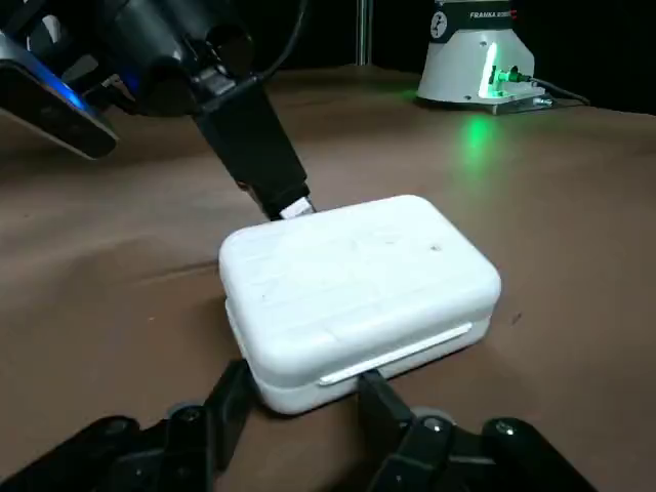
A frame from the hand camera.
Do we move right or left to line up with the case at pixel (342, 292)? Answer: right
